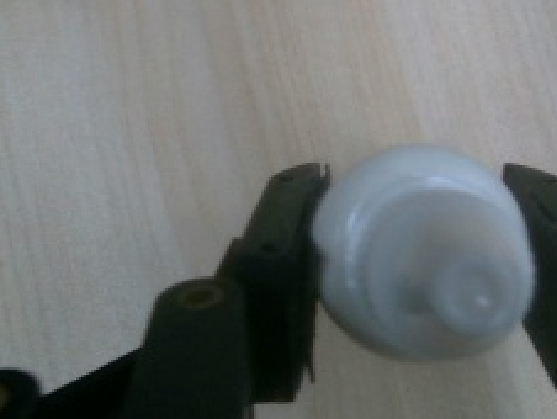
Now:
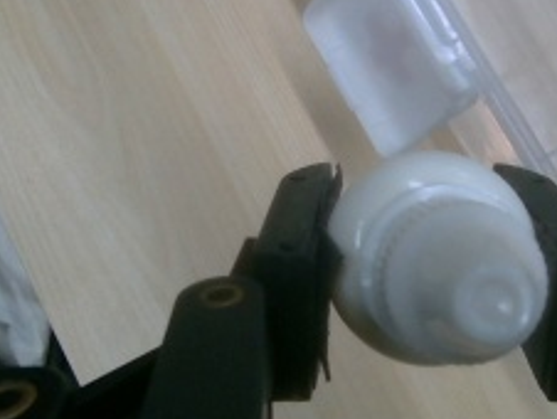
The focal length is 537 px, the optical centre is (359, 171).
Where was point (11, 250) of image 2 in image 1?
hidden
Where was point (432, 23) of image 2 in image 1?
out of view
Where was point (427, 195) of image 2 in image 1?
moved
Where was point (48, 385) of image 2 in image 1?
on the gripper
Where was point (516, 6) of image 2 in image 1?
out of view
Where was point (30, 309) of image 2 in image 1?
out of view
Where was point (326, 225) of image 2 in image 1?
on the gripper
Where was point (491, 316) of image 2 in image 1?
moved
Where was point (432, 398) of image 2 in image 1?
out of view
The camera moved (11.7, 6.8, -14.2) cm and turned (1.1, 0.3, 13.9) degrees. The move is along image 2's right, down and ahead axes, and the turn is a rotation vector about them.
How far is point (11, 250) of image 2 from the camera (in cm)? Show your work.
Match in image 1: hidden, so can't triangulate
Depth by eye ≈ 33.1 cm
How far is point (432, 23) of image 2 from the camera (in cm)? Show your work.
Match in image 1: out of view, so can't triangulate
Depth by eye ≈ 16.5 cm
